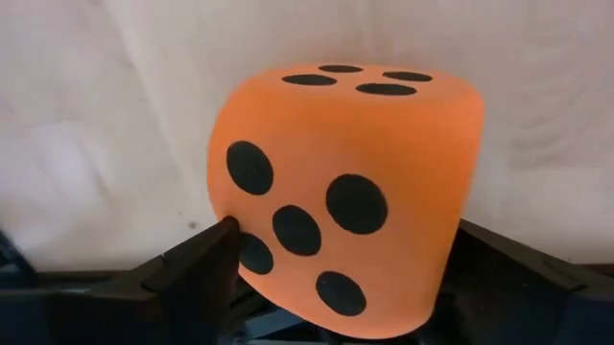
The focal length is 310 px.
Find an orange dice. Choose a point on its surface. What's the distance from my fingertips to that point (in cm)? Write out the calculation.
Where the fingertips would meet: at (338, 227), depth ≈ 10.9 cm
Orange dice: at (343, 144), depth ≈ 7.3 cm
Forward = object depth − fingertip depth = 7.3 − 10.9 = -3.6 cm
Right of the fingertips ≈ -0.2 cm
Down from the fingertips ≈ -2.6 cm
Distance = √(forward² + right² + down²) = √((-3.6)² + (-0.2)² + (-2.6)²) = 4.4 cm
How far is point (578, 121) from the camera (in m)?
0.138
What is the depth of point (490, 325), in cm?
7.8
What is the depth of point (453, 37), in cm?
13.1
